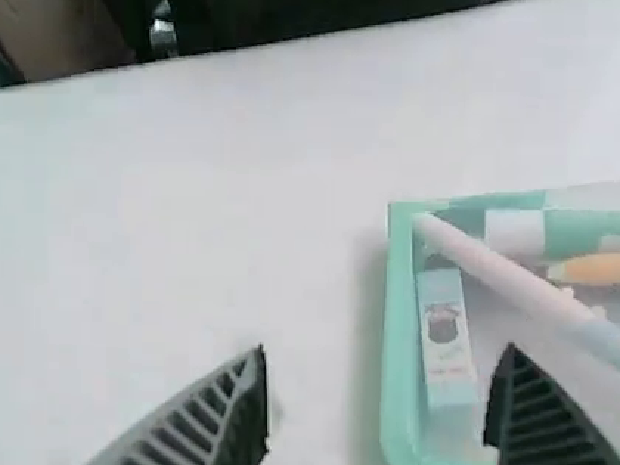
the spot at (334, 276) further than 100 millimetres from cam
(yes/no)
Yes.
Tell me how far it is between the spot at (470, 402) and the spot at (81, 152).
~263 millimetres
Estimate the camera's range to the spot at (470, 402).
Looks like 214 millimetres.
